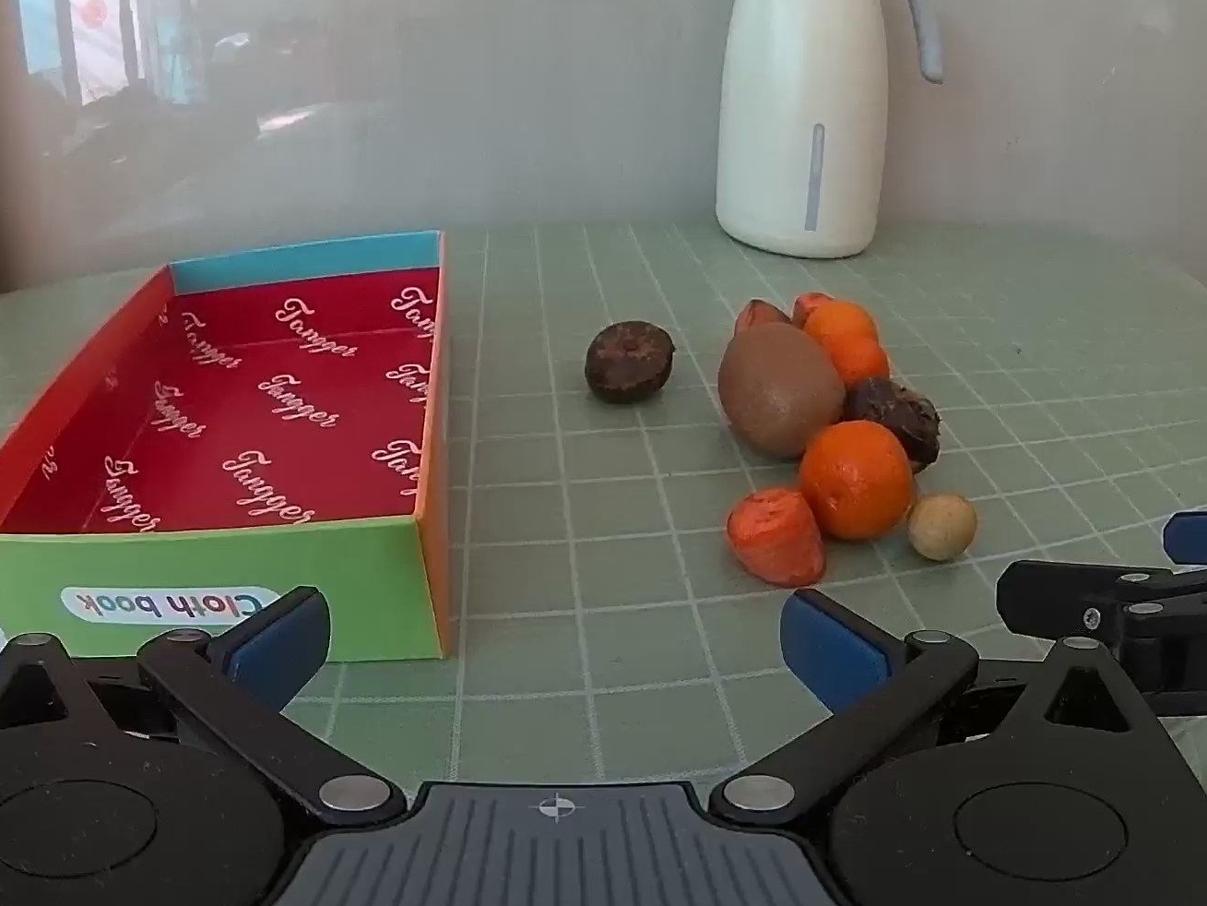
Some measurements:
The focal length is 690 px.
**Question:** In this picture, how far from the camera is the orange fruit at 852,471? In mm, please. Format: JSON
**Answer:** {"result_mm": 218}

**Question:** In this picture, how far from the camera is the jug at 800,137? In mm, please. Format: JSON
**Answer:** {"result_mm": 425}

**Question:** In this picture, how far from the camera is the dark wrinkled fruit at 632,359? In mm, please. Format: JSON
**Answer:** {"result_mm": 310}

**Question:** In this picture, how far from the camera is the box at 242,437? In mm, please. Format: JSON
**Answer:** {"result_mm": 297}

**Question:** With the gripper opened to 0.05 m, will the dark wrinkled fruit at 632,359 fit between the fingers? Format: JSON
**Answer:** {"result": true}

